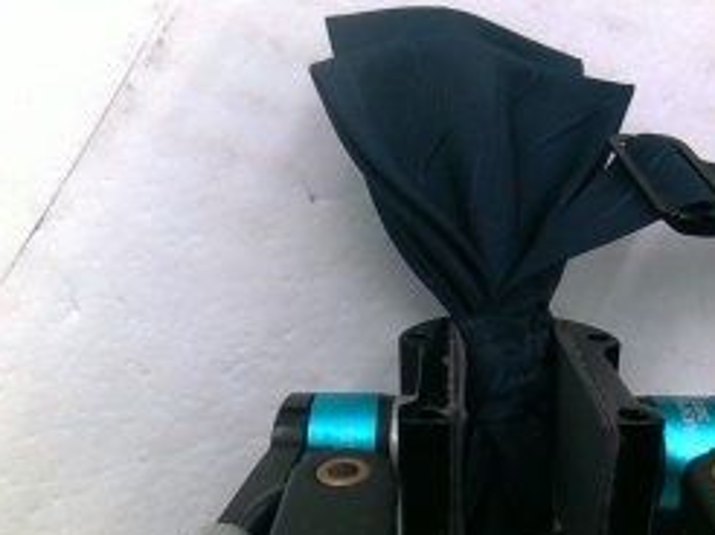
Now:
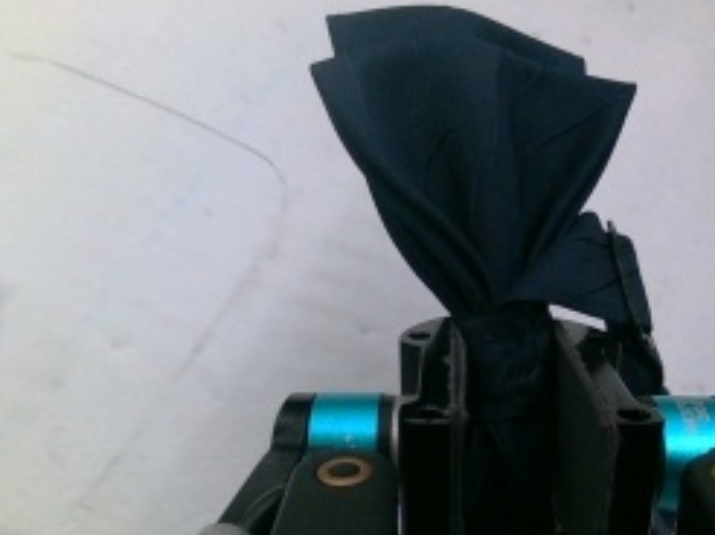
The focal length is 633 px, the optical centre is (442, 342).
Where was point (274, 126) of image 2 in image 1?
out of view
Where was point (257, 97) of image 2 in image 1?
out of view
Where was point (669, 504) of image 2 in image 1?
on the gripper
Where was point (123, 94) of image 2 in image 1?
out of view
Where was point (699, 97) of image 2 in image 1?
out of view
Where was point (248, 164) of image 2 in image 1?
out of view
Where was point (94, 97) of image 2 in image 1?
out of view
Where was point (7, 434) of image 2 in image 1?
out of view
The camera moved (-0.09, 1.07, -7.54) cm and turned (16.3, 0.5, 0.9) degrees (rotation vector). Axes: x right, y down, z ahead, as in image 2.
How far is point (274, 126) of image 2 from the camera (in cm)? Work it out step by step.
Match in image 1: out of view, so can't triangulate
Depth ≈ 22.6 cm
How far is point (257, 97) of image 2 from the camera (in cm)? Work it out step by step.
Match in image 1: out of view, so can't triangulate
Depth ≈ 23.1 cm
